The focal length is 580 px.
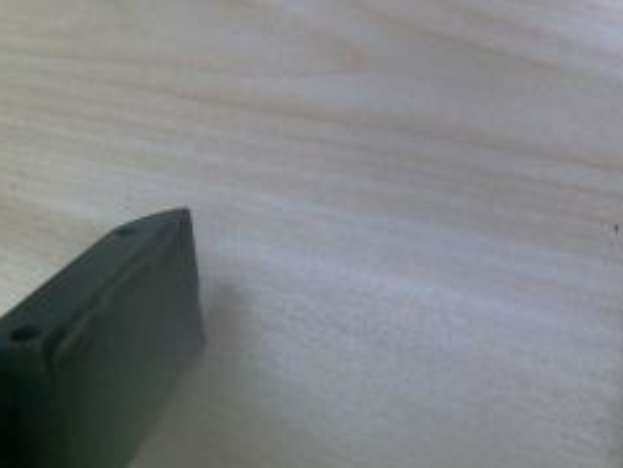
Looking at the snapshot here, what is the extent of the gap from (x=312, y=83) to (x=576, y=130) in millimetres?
71

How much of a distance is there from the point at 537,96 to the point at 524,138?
14mm

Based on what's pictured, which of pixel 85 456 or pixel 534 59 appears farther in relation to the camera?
pixel 534 59

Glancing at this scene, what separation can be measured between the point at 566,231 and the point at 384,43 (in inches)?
2.88

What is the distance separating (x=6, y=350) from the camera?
0.06 metres

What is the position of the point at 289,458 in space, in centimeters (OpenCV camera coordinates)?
(-0.4, 4.4, 11.6)

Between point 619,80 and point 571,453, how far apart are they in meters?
0.10

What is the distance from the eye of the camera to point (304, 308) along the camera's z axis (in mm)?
129

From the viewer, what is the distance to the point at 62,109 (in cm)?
16.4

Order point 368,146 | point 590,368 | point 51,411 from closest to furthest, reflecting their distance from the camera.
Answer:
point 51,411 < point 590,368 < point 368,146

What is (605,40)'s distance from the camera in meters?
0.15

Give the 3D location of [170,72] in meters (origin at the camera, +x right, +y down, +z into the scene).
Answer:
(-0.038, -0.045, 0.165)

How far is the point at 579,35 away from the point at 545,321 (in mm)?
85

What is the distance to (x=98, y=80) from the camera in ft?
0.55

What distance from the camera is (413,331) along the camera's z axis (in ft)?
0.40

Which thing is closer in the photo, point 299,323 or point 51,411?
point 51,411

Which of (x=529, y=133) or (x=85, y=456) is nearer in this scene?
(x=85, y=456)

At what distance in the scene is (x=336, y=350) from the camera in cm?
12.4

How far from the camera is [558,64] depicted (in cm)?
14.7

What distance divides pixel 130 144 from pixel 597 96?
0.12m

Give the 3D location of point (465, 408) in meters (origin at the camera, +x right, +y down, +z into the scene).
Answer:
(0.031, 0.035, 0.114)

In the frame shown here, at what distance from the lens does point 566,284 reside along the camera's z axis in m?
0.12

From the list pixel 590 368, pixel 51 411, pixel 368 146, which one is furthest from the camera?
pixel 368 146
